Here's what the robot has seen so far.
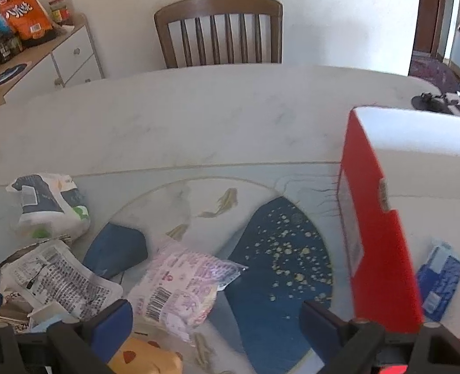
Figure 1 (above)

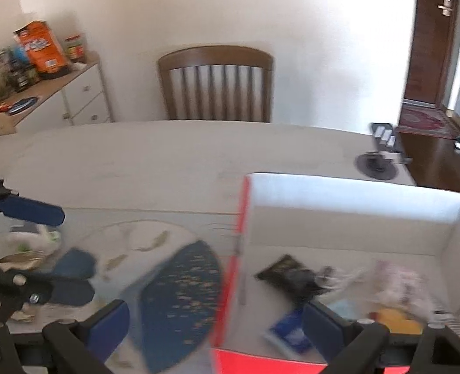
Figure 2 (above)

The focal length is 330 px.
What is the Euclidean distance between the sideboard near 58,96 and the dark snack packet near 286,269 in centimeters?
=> Approximately 103.2cm
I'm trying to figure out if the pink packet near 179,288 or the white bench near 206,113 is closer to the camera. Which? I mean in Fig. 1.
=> The pink packet
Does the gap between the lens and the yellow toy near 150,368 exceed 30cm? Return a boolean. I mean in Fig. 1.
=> False
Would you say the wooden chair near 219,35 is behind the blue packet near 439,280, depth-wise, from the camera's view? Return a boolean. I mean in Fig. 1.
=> True
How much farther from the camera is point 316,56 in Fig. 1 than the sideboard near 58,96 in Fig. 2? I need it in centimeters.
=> 18.7cm
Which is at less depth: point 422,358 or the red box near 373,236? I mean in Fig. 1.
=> Point 422,358
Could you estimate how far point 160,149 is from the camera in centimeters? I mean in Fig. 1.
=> Approximately 42.9cm
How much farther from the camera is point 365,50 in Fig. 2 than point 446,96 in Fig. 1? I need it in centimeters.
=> 72.1cm
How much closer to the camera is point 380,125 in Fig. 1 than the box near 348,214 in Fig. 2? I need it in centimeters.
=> 9.6cm
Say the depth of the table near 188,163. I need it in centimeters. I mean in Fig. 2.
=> Approximately 58.7cm
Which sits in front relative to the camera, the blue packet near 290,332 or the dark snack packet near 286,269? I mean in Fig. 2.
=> The blue packet
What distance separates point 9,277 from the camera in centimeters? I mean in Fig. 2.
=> Approximately 13.7cm
